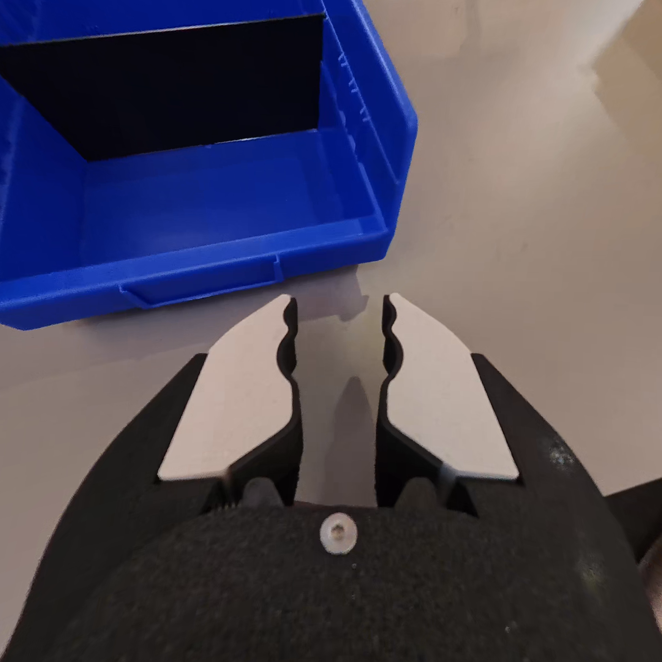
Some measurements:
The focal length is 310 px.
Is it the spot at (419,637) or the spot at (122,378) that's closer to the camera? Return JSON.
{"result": "spot at (419,637)"}
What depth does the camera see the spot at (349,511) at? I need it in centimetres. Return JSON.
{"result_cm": 5.3}
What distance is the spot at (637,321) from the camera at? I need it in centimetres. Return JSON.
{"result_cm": 19.6}
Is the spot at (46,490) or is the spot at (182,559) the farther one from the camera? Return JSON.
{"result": "spot at (46,490)"}
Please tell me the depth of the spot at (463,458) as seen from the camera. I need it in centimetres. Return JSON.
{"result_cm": 6.4}
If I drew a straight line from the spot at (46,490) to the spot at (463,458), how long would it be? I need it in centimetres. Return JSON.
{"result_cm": 21.1}
